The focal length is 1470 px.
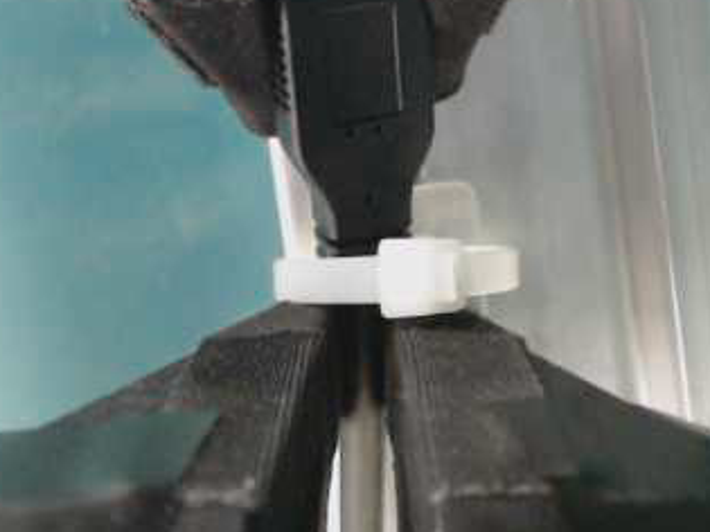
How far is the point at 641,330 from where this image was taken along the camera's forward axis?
0.655 feet

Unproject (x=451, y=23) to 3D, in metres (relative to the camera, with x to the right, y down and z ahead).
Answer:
(0.010, -0.025, 0.152)

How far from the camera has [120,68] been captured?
213mm

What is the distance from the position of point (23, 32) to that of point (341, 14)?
0.259 feet

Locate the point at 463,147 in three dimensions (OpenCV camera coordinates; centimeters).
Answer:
(1.5, -1.6, 19.7)

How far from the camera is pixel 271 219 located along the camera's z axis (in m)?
0.216

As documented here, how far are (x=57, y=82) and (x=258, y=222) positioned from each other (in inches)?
1.39

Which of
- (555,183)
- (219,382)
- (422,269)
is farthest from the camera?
(555,183)

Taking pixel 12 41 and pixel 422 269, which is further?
pixel 12 41

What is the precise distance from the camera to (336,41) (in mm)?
150

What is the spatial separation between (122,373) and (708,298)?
86 mm

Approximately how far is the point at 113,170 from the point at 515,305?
0.062 metres

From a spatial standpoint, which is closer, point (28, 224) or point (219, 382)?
point (219, 382)

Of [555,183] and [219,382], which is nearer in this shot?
[219,382]

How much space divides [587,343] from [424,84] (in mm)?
61

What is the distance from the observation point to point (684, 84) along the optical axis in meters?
0.194

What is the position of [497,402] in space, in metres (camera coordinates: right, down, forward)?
(0.010, 0.010, 0.105)

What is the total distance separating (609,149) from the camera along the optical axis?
0.196 m

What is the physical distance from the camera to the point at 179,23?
12.2cm

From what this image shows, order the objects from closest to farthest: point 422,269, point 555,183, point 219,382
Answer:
point 219,382 → point 422,269 → point 555,183

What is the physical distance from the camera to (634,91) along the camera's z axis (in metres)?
0.195

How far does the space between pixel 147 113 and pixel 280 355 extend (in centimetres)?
10.0

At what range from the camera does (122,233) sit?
0.709 feet
